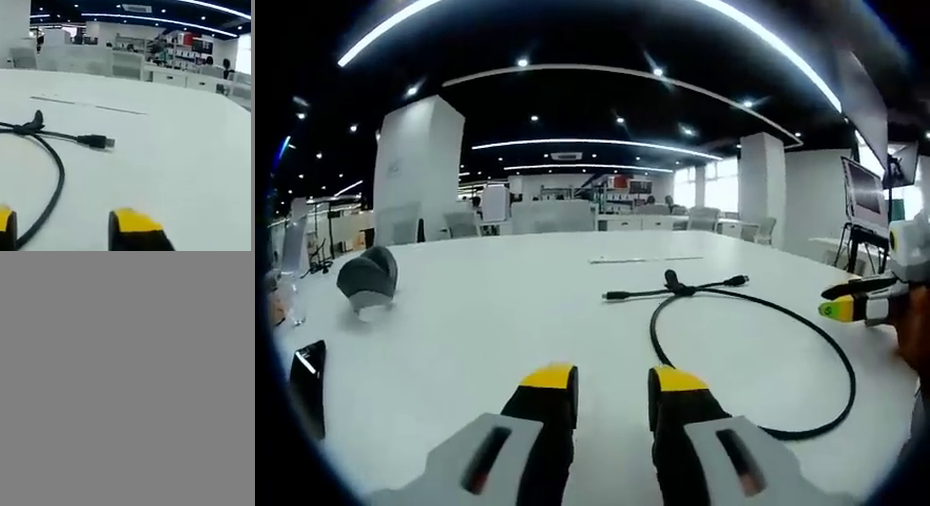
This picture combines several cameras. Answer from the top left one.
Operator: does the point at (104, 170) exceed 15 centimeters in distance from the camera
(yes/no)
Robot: Yes
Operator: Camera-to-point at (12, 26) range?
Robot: 248.3 centimeters
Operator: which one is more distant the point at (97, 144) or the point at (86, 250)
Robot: The point at (97, 144)
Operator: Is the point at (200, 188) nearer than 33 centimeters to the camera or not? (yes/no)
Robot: Yes
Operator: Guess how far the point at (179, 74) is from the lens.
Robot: 226.0 centimeters
